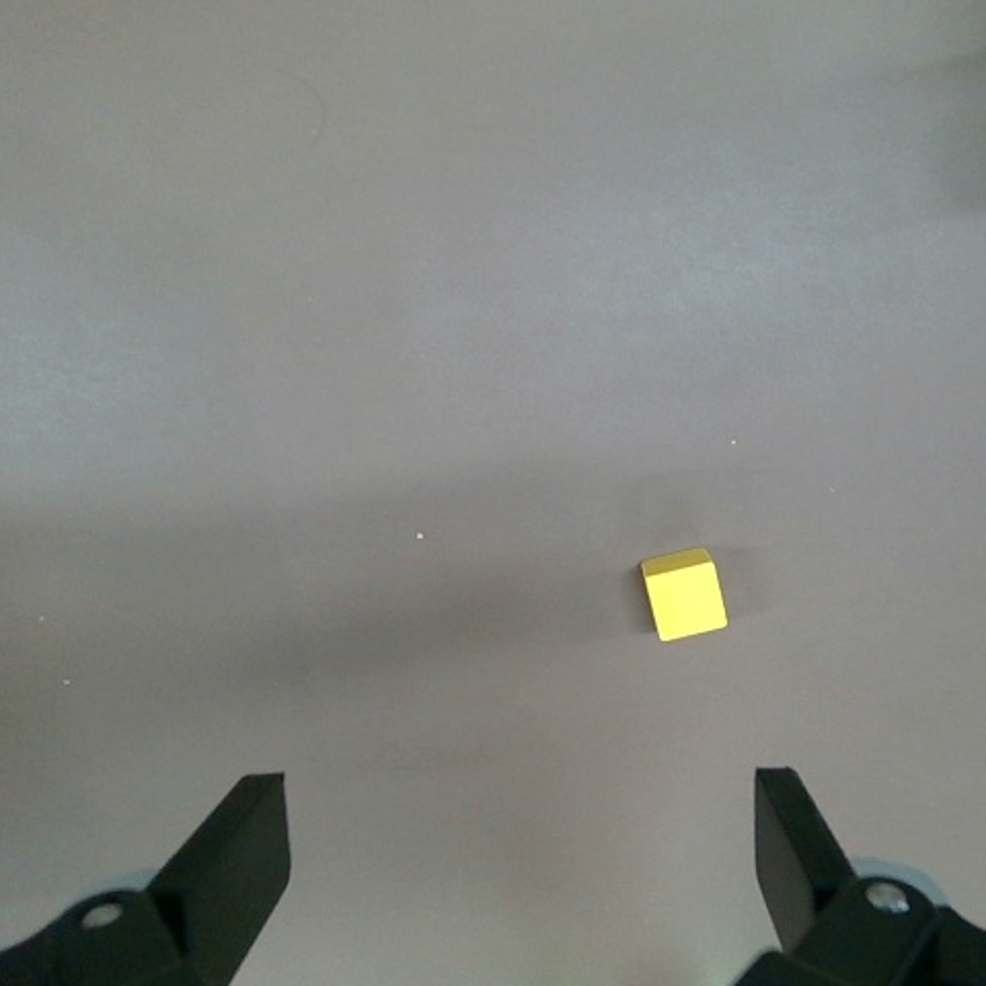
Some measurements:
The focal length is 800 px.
Figure out whether the yellow block lies left or right of the hand.
Answer:
right
What's the forward offset of the yellow block from the fingertips along the tool axis? No need to be exact.
Answer:
39 centimeters
